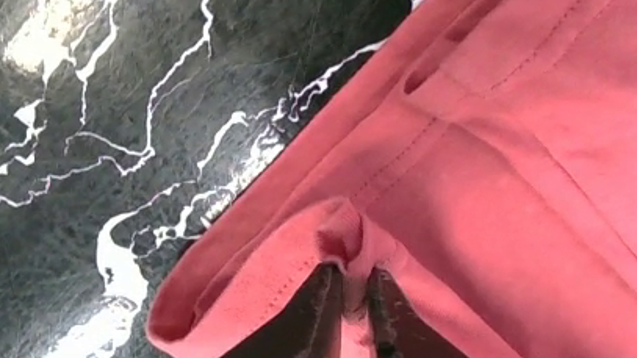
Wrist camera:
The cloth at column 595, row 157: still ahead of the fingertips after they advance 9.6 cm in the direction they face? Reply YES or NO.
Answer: NO.
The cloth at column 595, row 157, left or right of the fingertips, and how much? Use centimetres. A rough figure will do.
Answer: Right by 7 cm.
